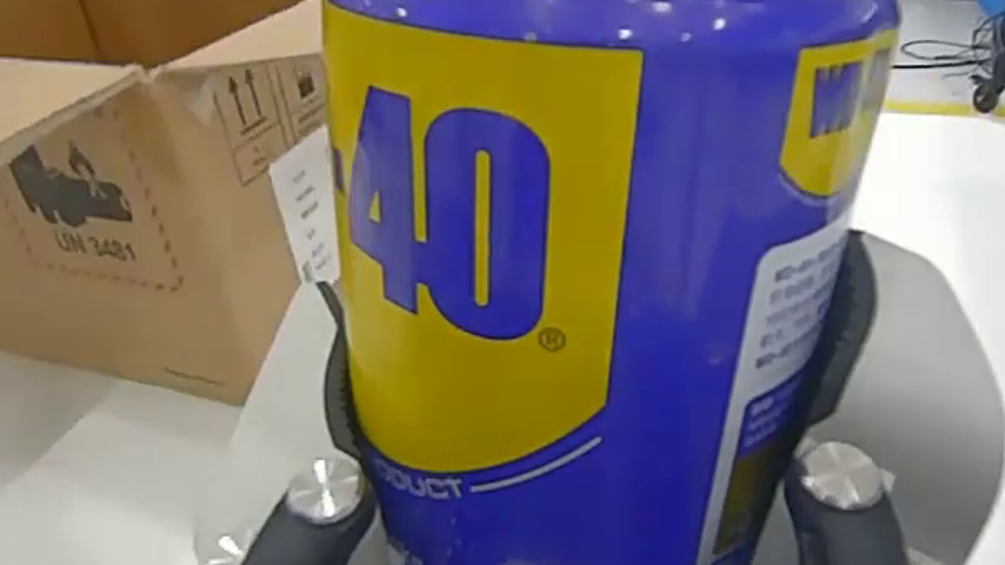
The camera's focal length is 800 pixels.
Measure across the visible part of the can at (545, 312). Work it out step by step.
Physical span ≈ 5.6 cm
Edges: (344, 309), (822, 318)
Span in pixels = √((822 − 344)² + (318 − 309)²) = 478 px
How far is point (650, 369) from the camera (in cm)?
8.1
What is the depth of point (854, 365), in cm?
9.2
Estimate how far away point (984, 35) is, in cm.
277.2
